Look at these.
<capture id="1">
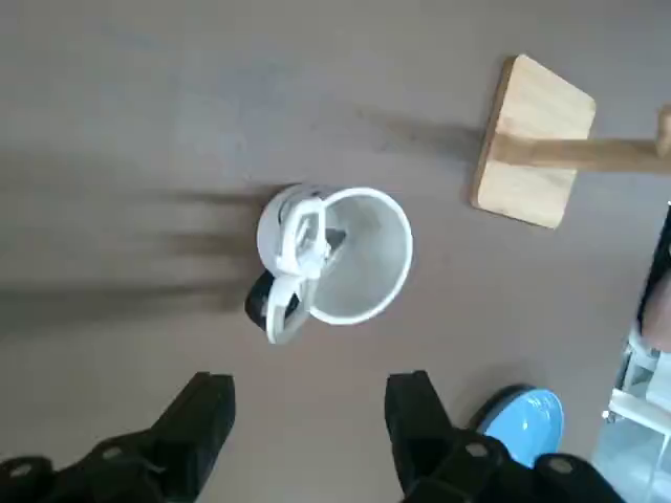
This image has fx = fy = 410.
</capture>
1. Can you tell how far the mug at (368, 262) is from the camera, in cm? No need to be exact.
33 centimetres.
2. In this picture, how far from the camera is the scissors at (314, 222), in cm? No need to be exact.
25 centimetres.
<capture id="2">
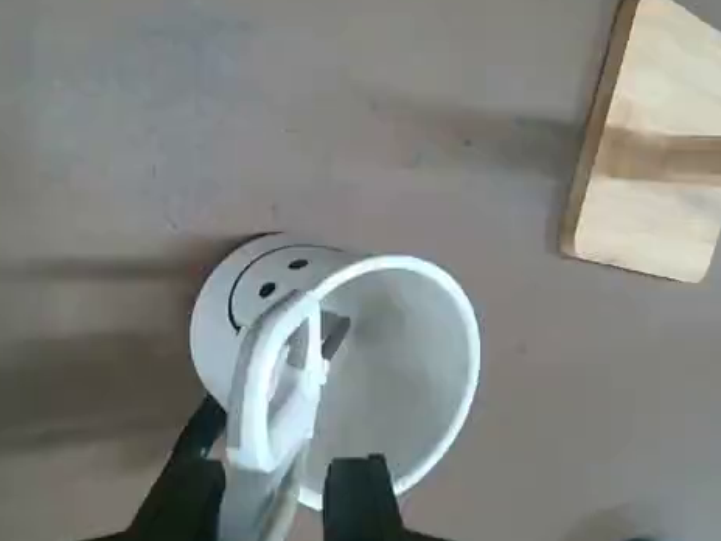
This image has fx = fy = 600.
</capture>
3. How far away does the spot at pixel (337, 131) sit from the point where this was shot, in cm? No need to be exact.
28 centimetres.
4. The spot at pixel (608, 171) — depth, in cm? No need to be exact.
38 centimetres.
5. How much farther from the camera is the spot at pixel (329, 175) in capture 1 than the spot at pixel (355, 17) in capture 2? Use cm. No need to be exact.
7 centimetres.
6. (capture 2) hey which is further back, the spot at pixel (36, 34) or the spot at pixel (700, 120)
The spot at pixel (700, 120).
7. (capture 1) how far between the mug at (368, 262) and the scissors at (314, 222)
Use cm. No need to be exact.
9 centimetres.
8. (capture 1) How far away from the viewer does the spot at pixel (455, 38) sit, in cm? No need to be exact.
38 centimetres.
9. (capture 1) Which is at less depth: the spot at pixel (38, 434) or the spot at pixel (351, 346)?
The spot at pixel (38, 434).
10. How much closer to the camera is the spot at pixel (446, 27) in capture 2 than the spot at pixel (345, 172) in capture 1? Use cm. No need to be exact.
5 centimetres.
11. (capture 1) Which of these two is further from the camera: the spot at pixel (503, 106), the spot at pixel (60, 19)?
The spot at pixel (503, 106).
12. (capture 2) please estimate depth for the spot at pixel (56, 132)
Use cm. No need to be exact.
22 centimetres.
